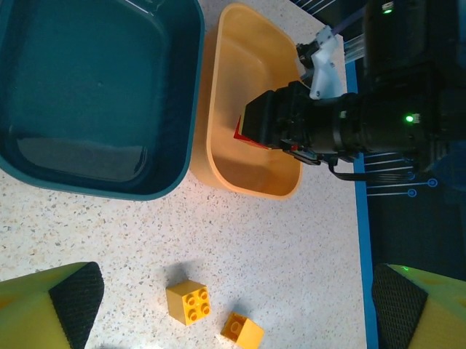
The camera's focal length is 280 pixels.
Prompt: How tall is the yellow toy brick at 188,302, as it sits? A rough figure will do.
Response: 4 cm

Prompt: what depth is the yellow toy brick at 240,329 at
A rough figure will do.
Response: 35 cm

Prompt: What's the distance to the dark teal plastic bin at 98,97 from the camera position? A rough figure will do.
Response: 29 cm

